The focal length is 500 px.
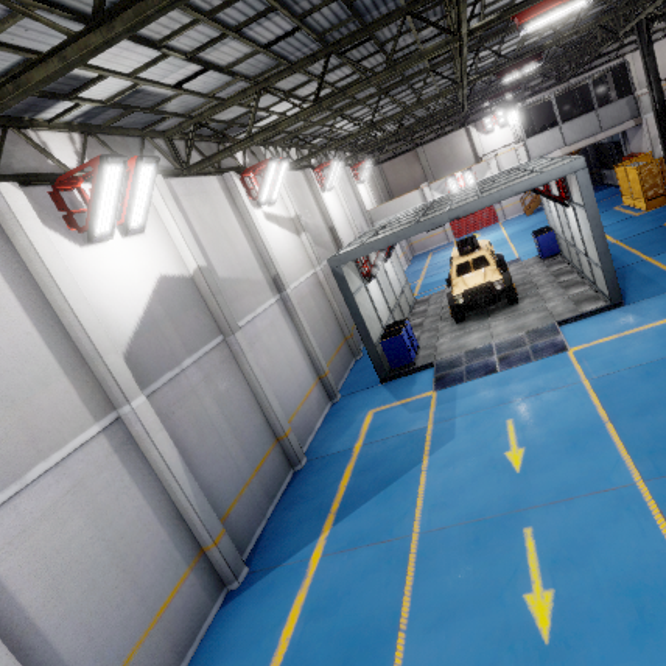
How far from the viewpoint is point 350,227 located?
27039 mm

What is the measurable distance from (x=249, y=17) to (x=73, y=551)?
8872mm

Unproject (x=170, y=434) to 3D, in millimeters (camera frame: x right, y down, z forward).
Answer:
(-3038, 1964, 9894)

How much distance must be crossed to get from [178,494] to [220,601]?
2245 mm

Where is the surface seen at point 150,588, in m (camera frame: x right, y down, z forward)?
(-2.89, 4.14, 8.30)

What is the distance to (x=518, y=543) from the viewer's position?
24.4 ft

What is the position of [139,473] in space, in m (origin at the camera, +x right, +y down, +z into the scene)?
(-3.26, 2.43, 8.92)

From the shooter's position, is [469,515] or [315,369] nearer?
[469,515]

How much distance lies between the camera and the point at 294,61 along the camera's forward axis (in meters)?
12.0

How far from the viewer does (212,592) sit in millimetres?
9430

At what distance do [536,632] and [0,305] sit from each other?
28.3ft

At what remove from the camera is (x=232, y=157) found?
16.6 m

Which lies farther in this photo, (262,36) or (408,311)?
(408,311)

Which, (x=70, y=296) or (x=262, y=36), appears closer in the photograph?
(x=70, y=296)

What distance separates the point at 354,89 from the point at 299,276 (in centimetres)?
760

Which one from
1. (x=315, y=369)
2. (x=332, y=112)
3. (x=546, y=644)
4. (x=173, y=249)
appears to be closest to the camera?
(x=546, y=644)

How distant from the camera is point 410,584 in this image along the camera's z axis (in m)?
7.73

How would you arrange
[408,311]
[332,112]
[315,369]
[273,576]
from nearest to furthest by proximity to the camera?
[273,576] → [315,369] → [332,112] → [408,311]

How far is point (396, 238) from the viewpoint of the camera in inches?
596

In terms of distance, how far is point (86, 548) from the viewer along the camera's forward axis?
7619 mm

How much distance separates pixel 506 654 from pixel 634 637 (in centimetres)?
152

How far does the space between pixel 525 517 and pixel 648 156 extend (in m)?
26.4

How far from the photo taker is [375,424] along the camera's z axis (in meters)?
14.0
